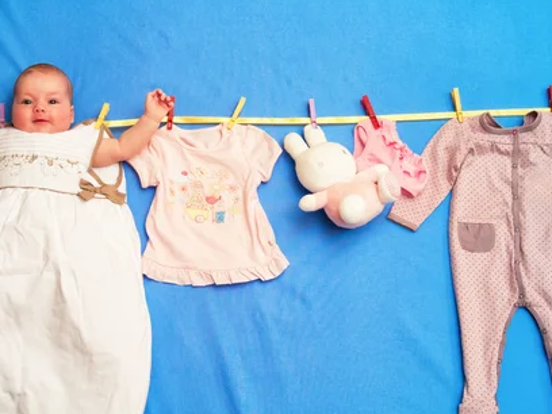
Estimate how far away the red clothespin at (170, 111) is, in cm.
135.4
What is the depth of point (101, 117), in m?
1.344
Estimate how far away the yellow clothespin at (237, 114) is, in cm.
136.3
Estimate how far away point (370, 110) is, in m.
1.364
